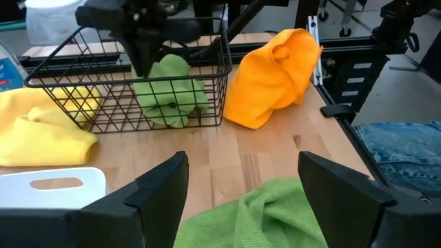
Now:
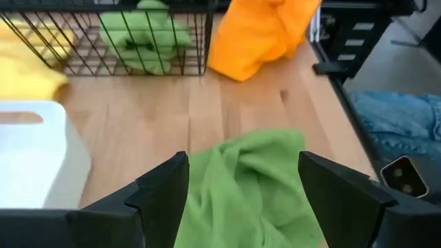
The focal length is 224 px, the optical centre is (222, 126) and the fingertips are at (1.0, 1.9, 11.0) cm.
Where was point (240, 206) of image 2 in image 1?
out of view
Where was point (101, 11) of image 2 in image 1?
[131, 82]
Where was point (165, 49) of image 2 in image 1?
[185, 107]
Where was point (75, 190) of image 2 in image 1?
out of view
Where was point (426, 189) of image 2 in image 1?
out of view
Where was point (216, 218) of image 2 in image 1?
out of view
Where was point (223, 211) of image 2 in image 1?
out of view
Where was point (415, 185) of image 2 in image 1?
out of view
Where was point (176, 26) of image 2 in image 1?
[195, 88]
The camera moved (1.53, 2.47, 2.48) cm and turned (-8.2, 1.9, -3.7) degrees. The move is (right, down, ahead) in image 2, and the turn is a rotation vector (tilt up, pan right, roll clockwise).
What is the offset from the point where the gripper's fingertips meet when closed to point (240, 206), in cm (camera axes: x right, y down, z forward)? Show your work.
In image 1: out of view, so can't triangulate
Depth by eye ~ 18.2 cm
Right of the camera = (x - centre x) * depth / focal length = (240 - 222) * 18.2 / 224 = 1.5 cm
Down from the camera = (y - centre y) * depth / focal length = (206 - 126) * 18.2 / 224 = 6.5 cm
Offset = (right, down, depth) - fingertips = (1.5, 6.5, 18.2) - (1.0, 1.9, 11.0) = (0.5, 4.6, 7.2) cm
Between the fingers? no
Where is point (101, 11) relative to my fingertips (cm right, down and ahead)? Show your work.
In image 1: (131, 82)
Lens distortion: small
Without the rotation = (131, 82) rotated by (8.2, -1.9, 3.7) degrees = (122, 40)
Shift in y = 40 - 11 = 29 px
Pixels from centre = 40 - 126 = -86 px
Depth = (focal length * move down - pixels from centre * move ahead) / shift = (224 * 2.47 - (-86) * 2.48) / 29 = (553.28 - (-213.28)) / 29 = 766.56 / 29 = 26.4 cm
Right of the camera ~ -14.4 cm
Down from the camera ~ -13.7 cm
Offset = (right, down, depth) - fingertips = (-14.4, -13.7, 26.4) - (1.0, 1.9, 11.0) = (-15.4, -15.6, 15.4) cm
Between the fingers? no
